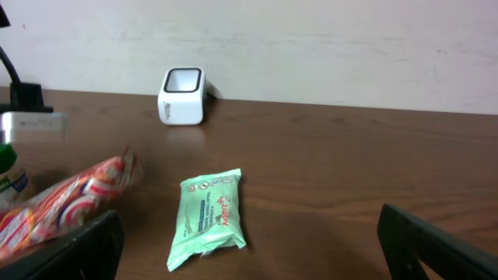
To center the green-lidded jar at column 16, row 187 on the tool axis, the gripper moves 28.9 cm to the left and 11.4 cm down.
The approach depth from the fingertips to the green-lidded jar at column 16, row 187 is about 18.5 cm.
